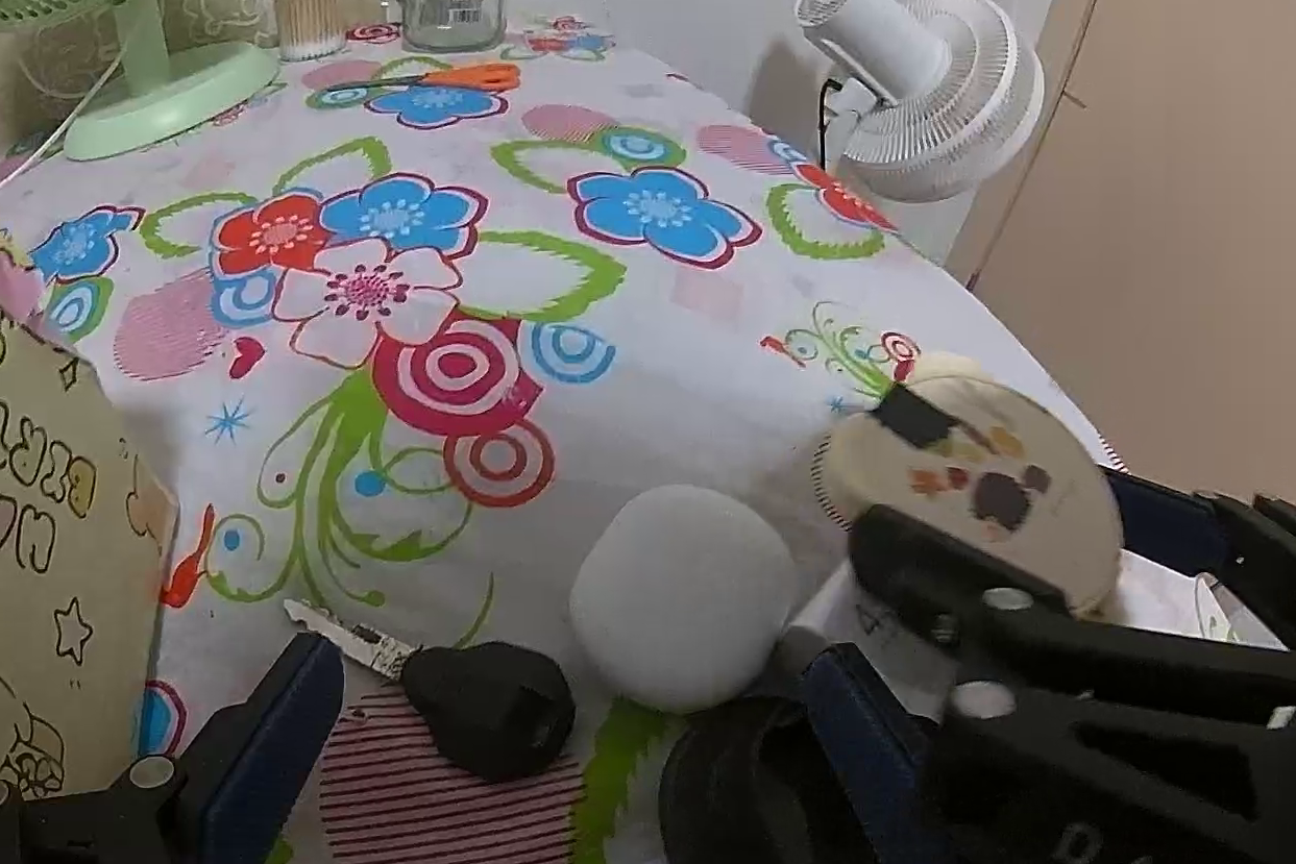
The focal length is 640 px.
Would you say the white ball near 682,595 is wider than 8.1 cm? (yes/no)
no
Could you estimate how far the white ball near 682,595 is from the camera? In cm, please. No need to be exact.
~13 cm
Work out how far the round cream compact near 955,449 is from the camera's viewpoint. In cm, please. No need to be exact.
~13 cm
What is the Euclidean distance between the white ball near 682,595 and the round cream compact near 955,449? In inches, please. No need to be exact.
~3 in
